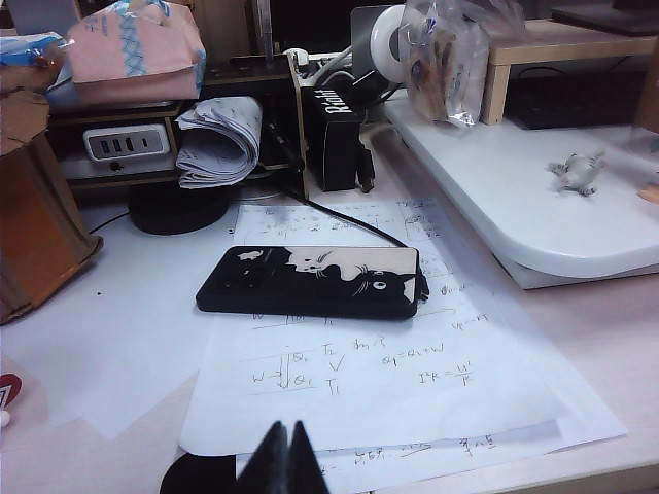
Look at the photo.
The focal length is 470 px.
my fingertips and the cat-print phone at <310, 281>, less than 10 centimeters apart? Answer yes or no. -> No.
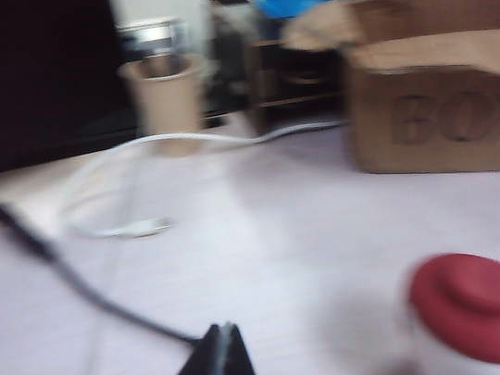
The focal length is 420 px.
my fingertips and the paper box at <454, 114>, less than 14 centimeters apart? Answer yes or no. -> No.
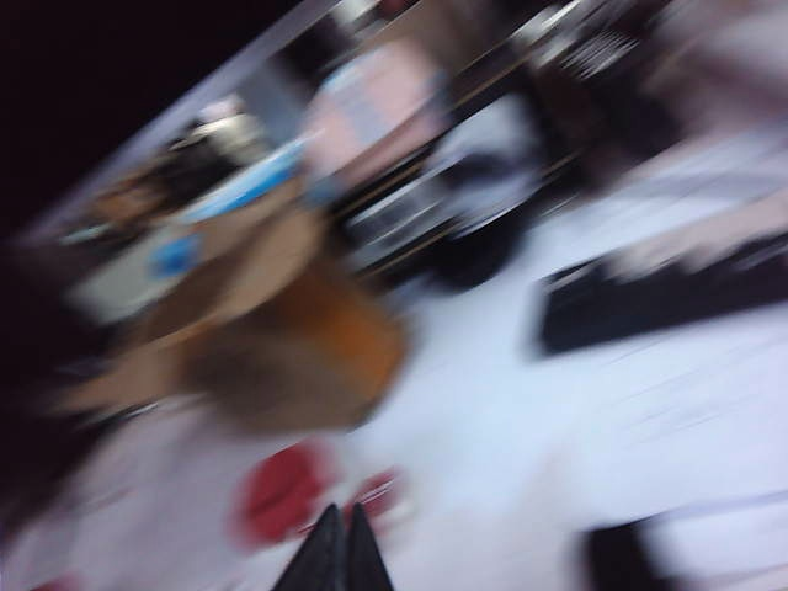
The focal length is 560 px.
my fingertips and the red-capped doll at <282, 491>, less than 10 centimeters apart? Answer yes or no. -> No.
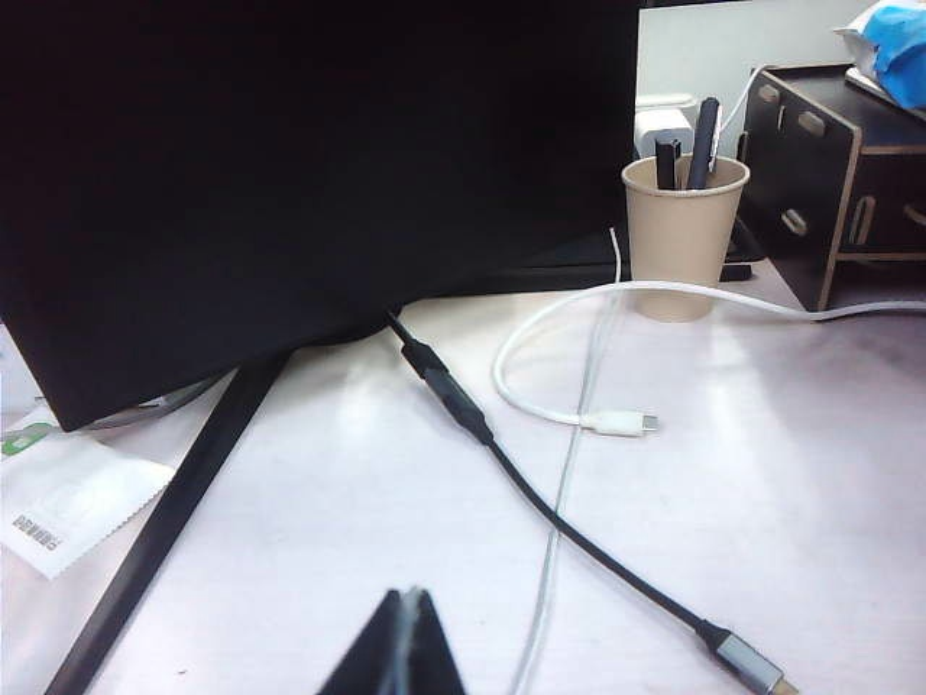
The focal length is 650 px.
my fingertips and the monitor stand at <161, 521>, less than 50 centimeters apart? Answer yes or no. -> Yes.
